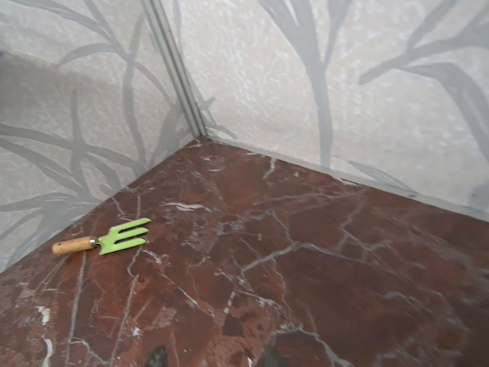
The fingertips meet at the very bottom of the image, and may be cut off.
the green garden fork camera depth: 19.2 in
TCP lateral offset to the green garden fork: Left 7.4 in
